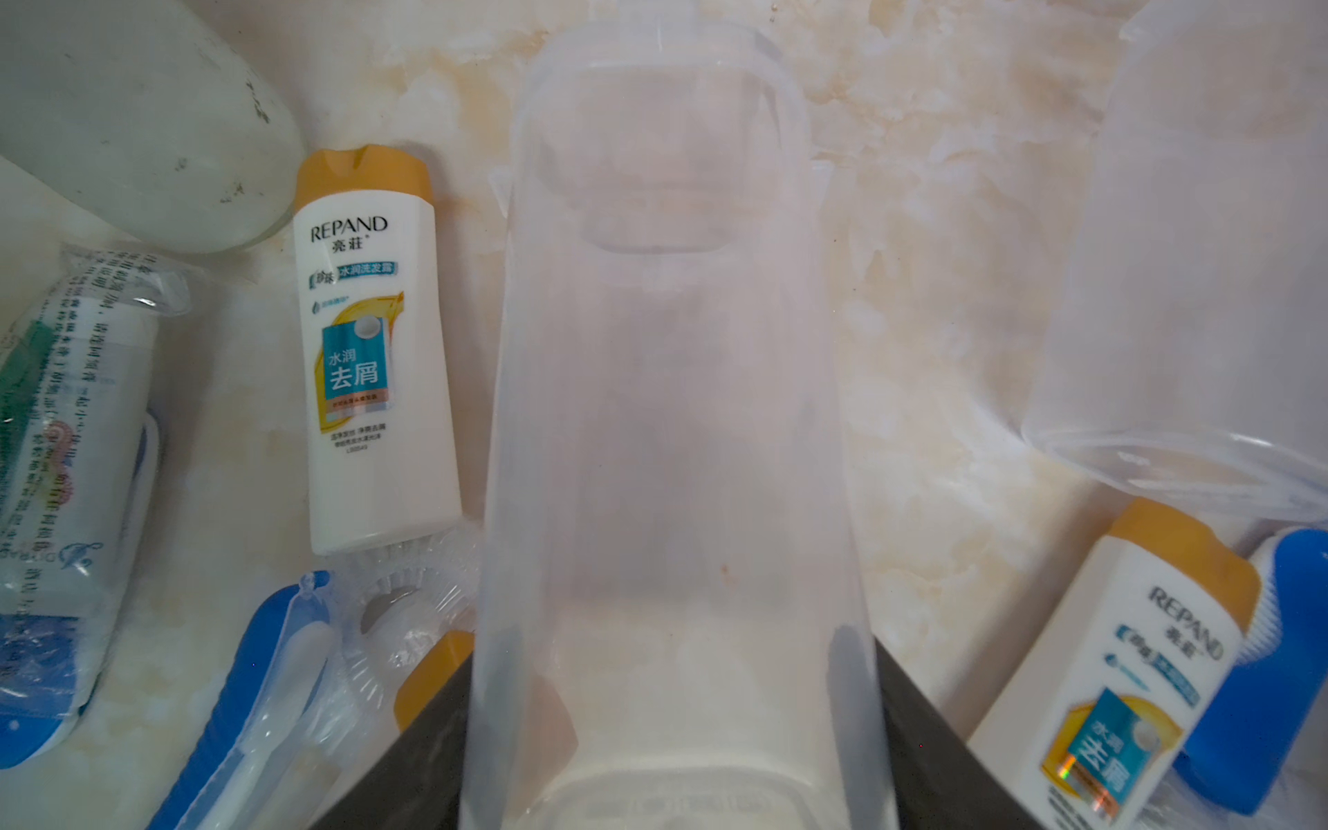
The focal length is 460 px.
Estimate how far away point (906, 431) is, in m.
0.16
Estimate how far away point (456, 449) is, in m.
0.15
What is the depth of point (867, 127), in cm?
18.8
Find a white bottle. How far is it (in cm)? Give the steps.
Position in the image: (384, 491)
Endpoints: (352, 151), (388, 543)
Size in pixels = sqrt((388 - 352)**2 + (543 - 151)**2) = 394 px
Real size ~ 11.5 cm
Distance = focal length * real size / size in pixels = 460 * 11.5 / 394 = 13.4 cm
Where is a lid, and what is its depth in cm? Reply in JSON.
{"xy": [371, 168], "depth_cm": 14.6}
